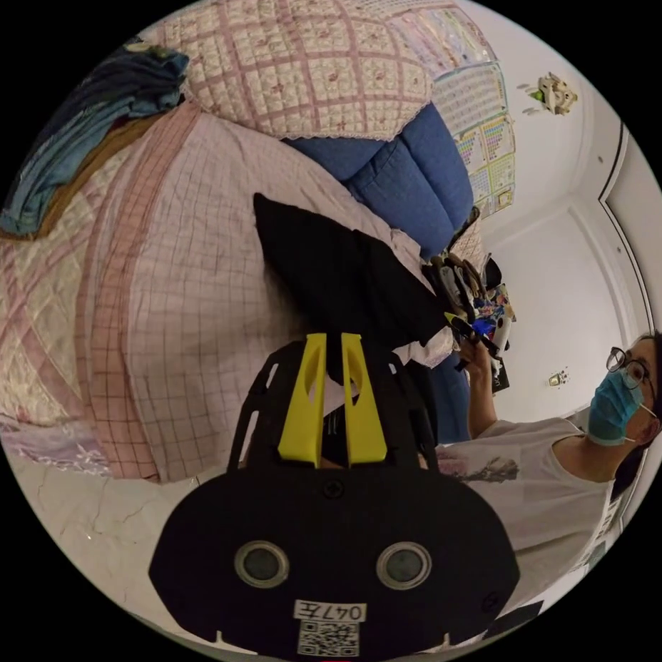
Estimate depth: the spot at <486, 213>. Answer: 2591 mm
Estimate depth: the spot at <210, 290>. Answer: 324 mm
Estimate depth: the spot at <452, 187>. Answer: 1313 mm
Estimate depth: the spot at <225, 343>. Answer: 320 mm
